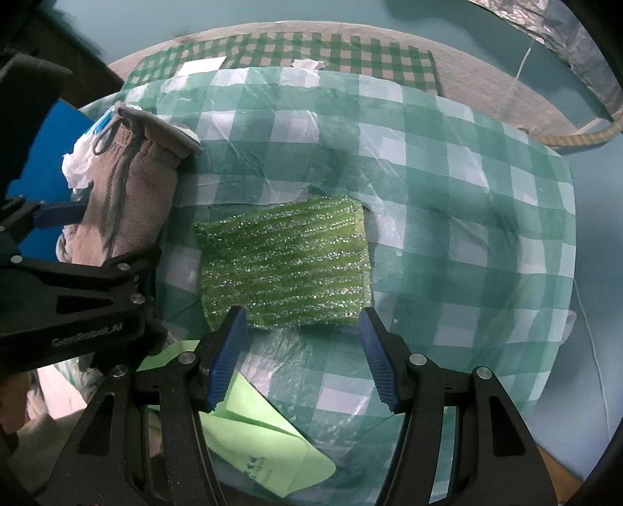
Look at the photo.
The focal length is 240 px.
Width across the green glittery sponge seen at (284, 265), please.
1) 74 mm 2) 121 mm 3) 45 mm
1
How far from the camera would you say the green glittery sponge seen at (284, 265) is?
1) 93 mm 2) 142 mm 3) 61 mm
2
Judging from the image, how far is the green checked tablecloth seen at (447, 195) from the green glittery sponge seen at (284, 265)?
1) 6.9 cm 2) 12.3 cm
2
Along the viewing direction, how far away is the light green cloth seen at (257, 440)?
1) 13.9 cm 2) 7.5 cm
1
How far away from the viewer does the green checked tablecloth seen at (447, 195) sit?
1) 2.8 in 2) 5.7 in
2
